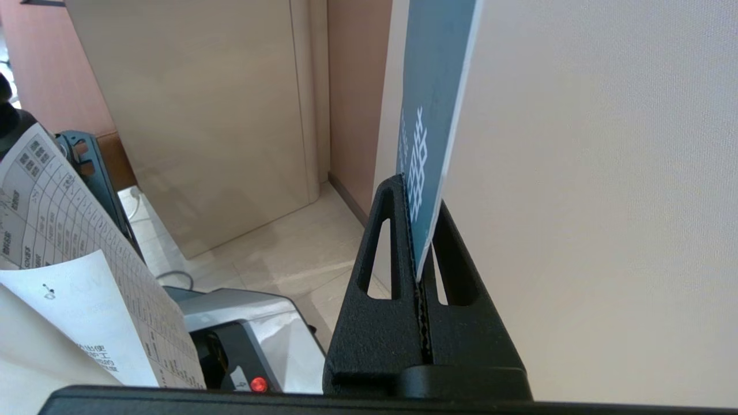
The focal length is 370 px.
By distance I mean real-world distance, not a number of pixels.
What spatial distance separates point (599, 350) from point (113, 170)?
0.907m

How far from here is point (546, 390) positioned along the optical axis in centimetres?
62.5

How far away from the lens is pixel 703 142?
0.286m

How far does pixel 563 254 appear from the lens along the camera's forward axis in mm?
452

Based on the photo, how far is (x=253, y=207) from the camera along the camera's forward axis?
3.400 ft

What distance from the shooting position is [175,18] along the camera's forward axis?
0.627 metres

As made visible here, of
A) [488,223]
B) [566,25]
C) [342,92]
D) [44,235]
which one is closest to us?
[44,235]

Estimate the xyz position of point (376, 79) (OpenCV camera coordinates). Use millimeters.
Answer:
(15, -266, 771)

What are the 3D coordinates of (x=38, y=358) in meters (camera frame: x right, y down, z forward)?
(-0.187, 0.085, 0.210)

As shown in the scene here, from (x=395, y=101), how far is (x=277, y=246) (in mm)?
622

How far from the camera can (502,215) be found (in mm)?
508

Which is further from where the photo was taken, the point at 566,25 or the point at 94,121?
the point at 94,121

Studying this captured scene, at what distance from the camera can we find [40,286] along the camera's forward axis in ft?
0.623

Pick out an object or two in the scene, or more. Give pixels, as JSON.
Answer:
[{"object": "red light", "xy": [258, 384]}, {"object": "sign", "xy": [433, 115]}]

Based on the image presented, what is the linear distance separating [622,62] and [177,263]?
1108 mm

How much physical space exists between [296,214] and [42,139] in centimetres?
83.7

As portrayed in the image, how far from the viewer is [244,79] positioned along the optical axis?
0.771 meters

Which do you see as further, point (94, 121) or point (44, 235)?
point (94, 121)
